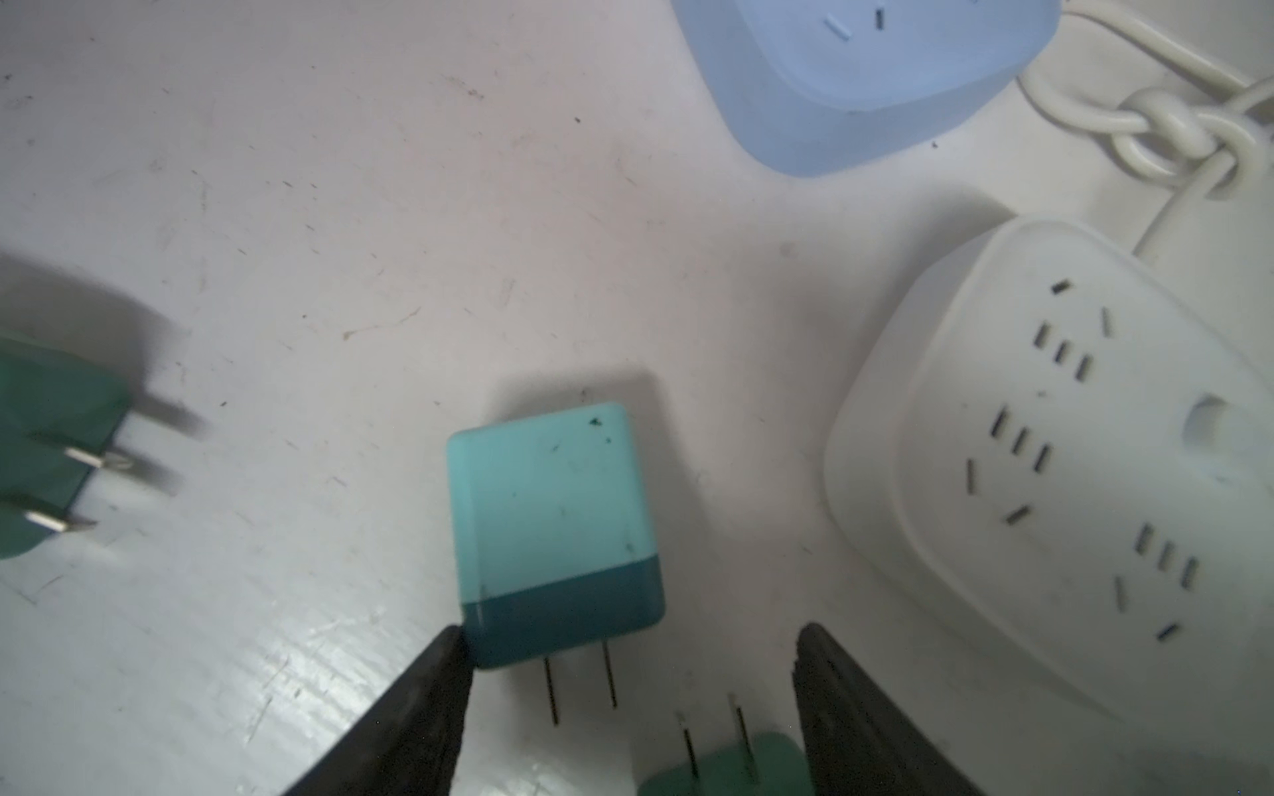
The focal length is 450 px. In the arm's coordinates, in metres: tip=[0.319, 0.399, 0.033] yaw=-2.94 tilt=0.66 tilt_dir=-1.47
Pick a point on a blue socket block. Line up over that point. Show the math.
Blue socket block: pixel (876, 75)
Going straight down, the gripper lands at: (630, 646)
Error right in the image ≈ 0.062 m
Error up in the image ≈ 0.126 m
Image right, in the arm's axes = (cos(yaw), sin(yaw)) = (cos(-2.94), sin(-2.94)) = (-0.980, -0.200)
Image up, in the arm's axes = (-sin(yaw), cos(yaw)) = (0.200, -0.980)
Move = error right × image right + error up × image up = 0.062 × (-0.980, -0.200) + 0.126 × (0.200, -0.980) = (-0.036, -0.136) m
Target = tip + move = (0.319, 0.399) + (-0.036, -0.136) = (0.283, 0.263) m
Distance to move = √((-0.036)² + (-0.136)²) = 0.141 m
Lined up before the move (within 0.02 m)? 0.141 ≥ 0.02, so no
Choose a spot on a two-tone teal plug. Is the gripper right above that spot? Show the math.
Two-tone teal plug: pixel (551, 538)
Going straight down, the gripper lands at: (630, 646)
Error right in the image ≈ -0.017 m
Error up in the image ≈ 0.022 m
Image right, in the arm's axes = (cos(yaw), sin(yaw)) = (cos(-2.94), sin(-2.94)) = (-0.980, -0.200)
Image up, in the arm's axes = (-sin(yaw), cos(yaw)) = (0.200, -0.980)
Move = error right × image right + error up × image up = -0.017 × (-0.980, -0.200) + 0.022 × (0.200, -0.980) = (0.021, -0.018) m
Target = tip + move = (0.319, 0.399) + (0.021, -0.018) = (0.340, 0.381) m
Distance to move = √(0.021² + (-0.018)²) = 0.028 m
Lined up (within 0.02 m)? 0.028 ≥ 0.02, so no
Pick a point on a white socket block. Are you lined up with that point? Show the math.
White socket block: pixel (1075, 448)
Going straight down, the gripper lands at: (630, 646)
Error right in the image ≈ 0.103 m
Error up in the image ≈ 0.038 m
Image right, in the arm's axes = (cos(yaw), sin(yaw)) = (cos(-2.94), sin(-2.94)) = (-0.980, -0.200)
Image up, in the arm's axes = (-sin(yaw), cos(yaw)) = (0.200, -0.980)
Move = error right × image right + error up × image up = 0.103 × (-0.980, -0.200) + 0.038 × (0.200, -0.980) = (-0.093, -0.058) m
Target = tip + move = (0.319, 0.399) + (-0.093, -0.058) = (0.226, 0.341) m
Distance to move = √((-0.093)² + (-0.058)²) = 0.110 m
Lined up (within 0.02 m)? 0.110 ≥ 0.02, so no
